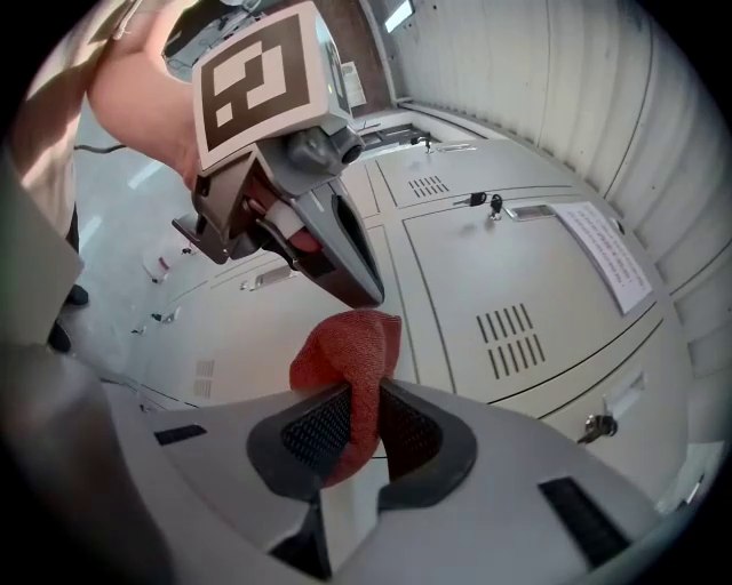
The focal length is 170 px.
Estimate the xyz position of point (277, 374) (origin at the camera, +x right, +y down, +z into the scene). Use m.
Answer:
(-0.110, 0.102, 0.186)

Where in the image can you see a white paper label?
(603, 254)

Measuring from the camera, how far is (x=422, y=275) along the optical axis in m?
0.203

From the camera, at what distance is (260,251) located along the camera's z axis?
32.5cm

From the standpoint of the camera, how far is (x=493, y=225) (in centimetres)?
21.0

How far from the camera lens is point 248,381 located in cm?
19.0

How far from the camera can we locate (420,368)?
0.154m

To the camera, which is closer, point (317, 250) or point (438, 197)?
point (317, 250)

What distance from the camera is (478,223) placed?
0.717 feet

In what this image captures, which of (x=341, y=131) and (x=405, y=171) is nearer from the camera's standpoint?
(x=341, y=131)

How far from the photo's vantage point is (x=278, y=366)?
0.191 m

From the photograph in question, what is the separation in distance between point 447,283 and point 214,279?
0.489 m

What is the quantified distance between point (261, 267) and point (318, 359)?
26.5cm

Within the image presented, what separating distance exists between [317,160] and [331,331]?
0.350 ft

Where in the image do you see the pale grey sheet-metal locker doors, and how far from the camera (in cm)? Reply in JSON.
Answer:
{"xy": [525, 286], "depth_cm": 16.0}

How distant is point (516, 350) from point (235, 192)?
25.1 cm

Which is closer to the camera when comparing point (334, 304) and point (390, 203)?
point (334, 304)

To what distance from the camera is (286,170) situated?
0.248 feet

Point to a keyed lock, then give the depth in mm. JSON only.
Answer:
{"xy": [494, 203], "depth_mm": 197}

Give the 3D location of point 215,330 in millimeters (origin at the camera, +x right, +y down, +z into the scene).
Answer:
(-276, 73, 252)
